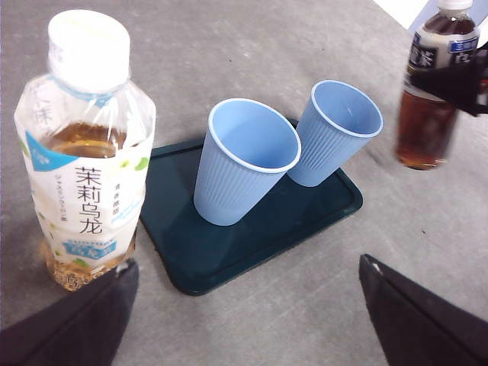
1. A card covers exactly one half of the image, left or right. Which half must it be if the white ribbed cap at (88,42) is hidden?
left
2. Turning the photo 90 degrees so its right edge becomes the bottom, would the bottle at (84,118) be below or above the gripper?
above
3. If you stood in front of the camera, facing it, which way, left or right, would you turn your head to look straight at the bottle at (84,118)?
right
